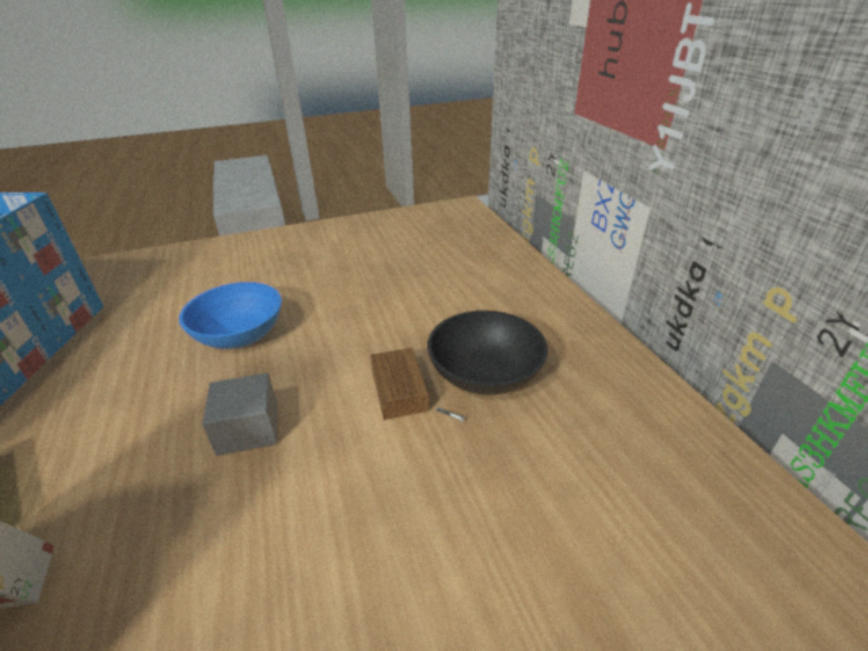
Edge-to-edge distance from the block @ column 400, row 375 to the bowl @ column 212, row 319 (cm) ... 9.2 centimetres
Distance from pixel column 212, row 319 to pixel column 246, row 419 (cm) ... 16.0 centimetres
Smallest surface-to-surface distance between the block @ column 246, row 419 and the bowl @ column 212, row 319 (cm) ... 5.5 centimetres
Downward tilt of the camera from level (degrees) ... 36 deg
